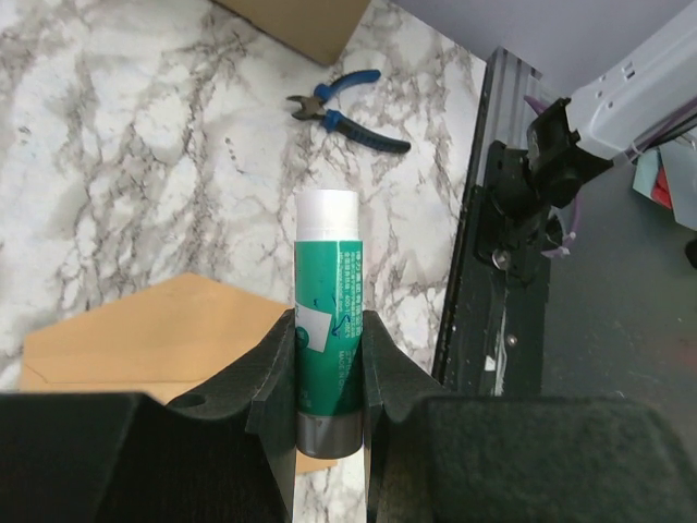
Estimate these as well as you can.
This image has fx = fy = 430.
Length of the glue stick (m)? Reply in plain English.
It's about 0.073 metres long.
How wide should I open the fingers to get around the glue stick (m)? Reply in plain English.
I'd put it at 0.018 metres.
Say the depth of the glue stick. Give it in m. Reply in plain English.
0.113 metres from the camera.
